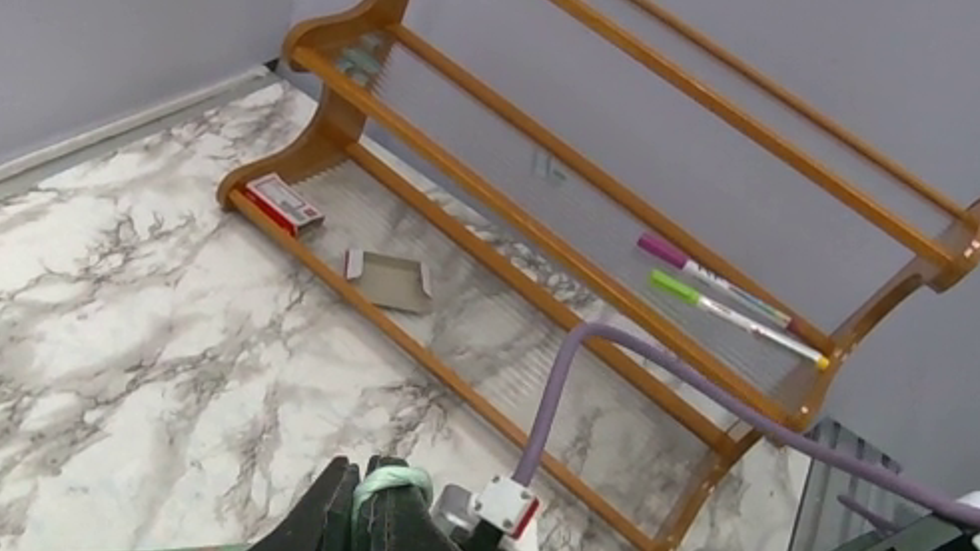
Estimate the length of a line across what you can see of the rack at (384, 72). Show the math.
True size ≈ 49.5 cm
Edge pixels: (287, 36), (836, 372)
Apparent size = √((836 - 287)² + (372 - 36)²) = 644 px
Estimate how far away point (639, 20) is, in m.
0.576
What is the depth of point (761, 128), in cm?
49.9
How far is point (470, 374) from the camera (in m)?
0.692
